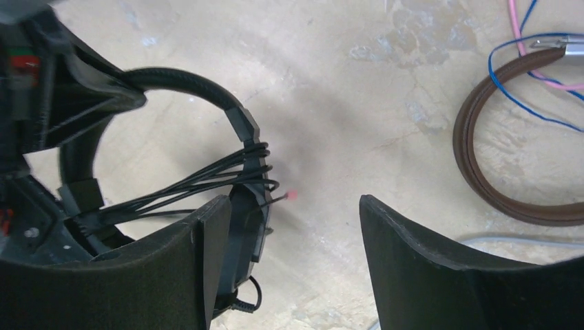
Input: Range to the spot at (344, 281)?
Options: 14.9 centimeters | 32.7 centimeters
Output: 32.7 centimeters
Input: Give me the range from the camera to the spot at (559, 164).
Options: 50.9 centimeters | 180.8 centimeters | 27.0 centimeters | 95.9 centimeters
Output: 27.0 centimeters
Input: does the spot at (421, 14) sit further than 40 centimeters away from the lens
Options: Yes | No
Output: No
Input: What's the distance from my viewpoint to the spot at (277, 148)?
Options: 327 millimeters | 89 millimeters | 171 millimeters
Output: 327 millimeters
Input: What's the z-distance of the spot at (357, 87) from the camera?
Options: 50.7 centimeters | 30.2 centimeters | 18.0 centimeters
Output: 30.2 centimeters
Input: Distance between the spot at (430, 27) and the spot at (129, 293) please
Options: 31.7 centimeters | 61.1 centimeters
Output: 31.7 centimeters
